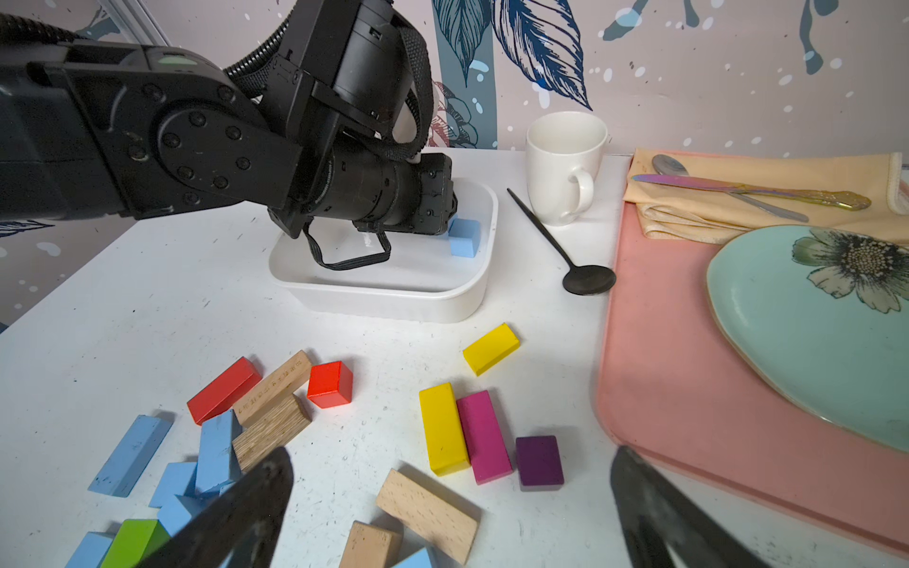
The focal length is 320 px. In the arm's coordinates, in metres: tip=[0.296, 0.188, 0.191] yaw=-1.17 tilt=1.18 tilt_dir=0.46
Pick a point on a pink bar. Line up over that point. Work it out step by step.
Pink bar: pixel (487, 452)
Going straight down, the gripper lands at: (484, 530)
Error right in the image ≈ 0.006 m
Error up in the image ≈ 0.044 m
Image right, in the arm's axes = (cos(yaw), sin(yaw)) = (cos(-1.17), sin(-1.17)) = (0.390, -0.921)
Image up, in the arm's axes = (-sin(yaw), cos(yaw)) = (0.921, 0.390)
Move = error right × image right + error up × image up = 0.006 × (0.390, -0.921) + 0.044 × (0.921, 0.390) = (0.043, 0.012) m
New position = tip + move = (0.296, 0.188) + (0.043, 0.012) = (0.339, 0.200) m
Distance to move = √(0.043² + 0.012²) = 0.045 m
Already lined up (within 0.02 m)? 0.045 ≥ 0.02, so no
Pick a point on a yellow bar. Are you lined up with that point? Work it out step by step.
Yellow bar: pixel (446, 446)
Going straight down, the gripper lands at: (484, 530)
Error right in the image ≈ -0.024 m
Error up in the image ≈ 0.045 m
Image right, in the arm's axes = (cos(yaw), sin(yaw)) = (cos(-1.17), sin(-1.17)) = (0.390, -0.921)
Image up, in the arm's axes = (-sin(yaw), cos(yaw)) = (0.921, 0.390)
Move = error right × image right + error up × image up = -0.024 × (0.390, -0.921) + 0.045 × (0.921, 0.390) = (0.032, 0.040) m
New position = tip + move = (0.296, 0.188) + (0.032, 0.040) = (0.328, 0.228) m
Distance to move = √(0.032² + 0.040²) = 0.051 m
Lined up (within 0.02 m)? 0.051 ≥ 0.02, so no
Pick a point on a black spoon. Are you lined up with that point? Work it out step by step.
Black spoon: pixel (592, 279)
Going straight down, the gripper lands at: (484, 530)
Error right in the image ≈ 0.121 m
Error up in the image ≈ 0.190 m
Image right, in the arm's axes = (cos(yaw), sin(yaw)) = (cos(-1.17), sin(-1.17)) = (0.390, -0.921)
Image up, in the arm's axes = (-sin(yaw), cos(yaw)) = (0.921, 0.390)
Move = error right × image right + error up × image up = 0.121 × (0.390, -0.921) + 0.190 × (0.921, 0.390) = (0.222, -0.037) m
New position = tip + move = (0.296, 0.188) + (0.222, -0.037) = (0.518, 0.151) m
Distance to move = √(0.222² + (-0.037)²) = 0.225 m
Lined up (within 0.02 m)? 0.225 ≥ 0.02, so no
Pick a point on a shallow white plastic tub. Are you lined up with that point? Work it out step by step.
Shallow white plastic tub: pixel (414, 273)
Going straight down, the gripper lands at: (484, 530)
Error right in the image ≈ -0.069 m
Error up in the image ≈ 0.234 m
Image right, in the arm's axes = (cos(yaw), sin(yaw)) = (cos(-1.17), sin(-1.17)) = (0.390, -0.921)
Image up, in the arm's axes = (-sin(yaw), cos(yaw)) = (0.921, 0.390)
Move = error right × image right + error up × image up = -0.069 × (0.390, -0.921) + 0.234 × (0.921, 0.390) = (0.189, 0.155) m
New position = tip + move = (0.296, 0.188) + (0.189, 0.155) = (0.485, 0.343) m
Distance to move = √(0.189² + 0.155²) = 0.244 m
Lined up (within 0.02 m)? 0.244 ≥ 0.02, so no
